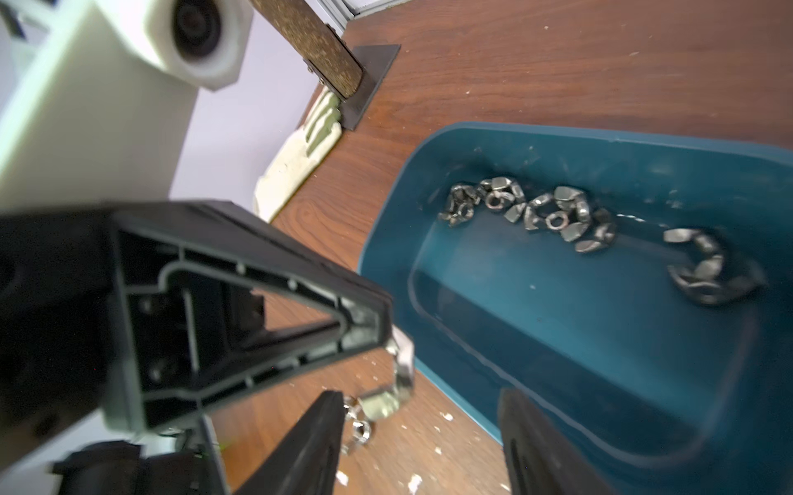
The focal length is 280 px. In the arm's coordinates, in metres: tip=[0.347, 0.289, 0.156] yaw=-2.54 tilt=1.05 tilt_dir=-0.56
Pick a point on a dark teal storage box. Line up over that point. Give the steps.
Dark teal storage box: at (659, 378)
Going straight down, the gripper lands at: (486, 403)
Offset right in the picture ≈ 0.078 m
Offset up in the picture ≈ 0.012 m
Picture right, in the arm's axes = (cos(yaw), sin(yaw)) = (cos(-2.54), sin(-2.54)) = (-0.824, -0.566)
Picture up, in the arm's axes = (-sin(yaw), cos(yaw)) = (0.566, -0.824)
Move = offset right × picture right + offset up × picture up = 0.078 × (-0.824, -0.566) + 0.012 × (0.566, -0.824) = (-0.057, -0.054) m
Target = tip + move = (0.347, 0.289) + (-0.057, -0.054) = (0.290, 0.235) m
Distance to move = √((-0.057)² + (-0.054)²) = 0.079 m
Lined up already (within 0.02 m)? 0.079 ≥ 0.02, so no
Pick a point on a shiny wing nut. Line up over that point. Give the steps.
Shiny wing nut: at (513, 213)
Going straight down, the gripper lands at: (486, 403)
Offset right in the picture ≈ 0.019 m
Offset up in the picture ≈ 0.130 m
Picture right, in the arm's axes = (cos(yaw), sin(yaw)) = (cos(-2.54), sin(-2.54)) = (-0.824, -0.566)
Picture up, in the arm's axes = (-sin(yaw), cos(yaw)) = (0.566, -0.824)
Move = offset right × picture right + offset up × picture up = 0.019 × (-0.824, -0.566) + 0.130 × (0.566, -0.824) = (0.058, -0.118) m
Target = tip + move = (0.347, 0.289) + (0.058, -0.118) = (0.405, 0.171) m
Distance to move = √(0.058² + (-0.118)²) = 0.131 m
Lined up already (within 0.02 m)? 0.131 ≥ 0.02, so no
